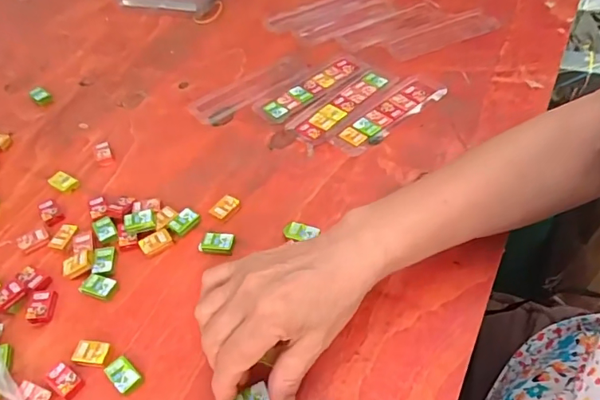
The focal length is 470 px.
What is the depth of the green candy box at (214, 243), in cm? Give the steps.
Endpoints: (199, 242), (234, 244)
True size ≈ 3.0 cm
Size in pixels = √((234 − 199)² + (244 − 242)²) = 35 px
Distance from the camera = focal length × true size / size in pixels = 470 × 3.0 / 35 = 40.3 cm
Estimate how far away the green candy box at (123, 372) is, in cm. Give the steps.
Endpoints: (112, 361), (135, 389)
True size ≈ 2.6 cm
Size in pixels = √((135 − 112)² + (389 − 361)²) = 36 px
Distance from the camera = focal length × true size / size in pixels = 470 × 2.6 / 36 = 33.9 cm
